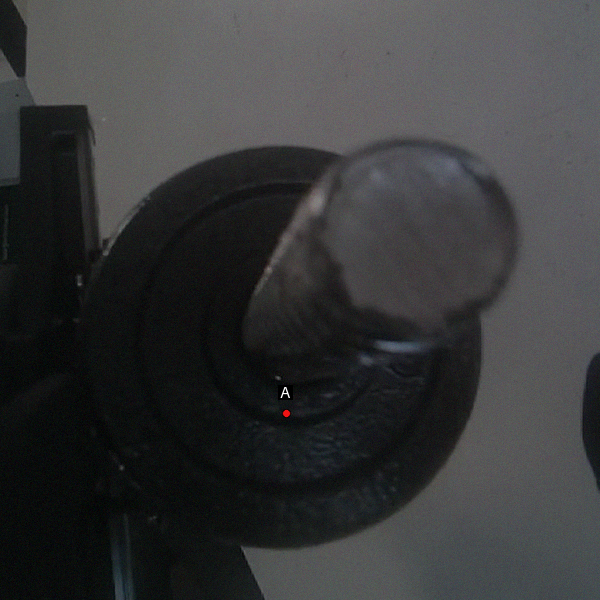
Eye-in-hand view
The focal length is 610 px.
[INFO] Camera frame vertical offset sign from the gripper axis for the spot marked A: up
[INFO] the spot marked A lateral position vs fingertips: 0.5 cm to the left
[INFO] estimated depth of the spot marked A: 10.0 cm
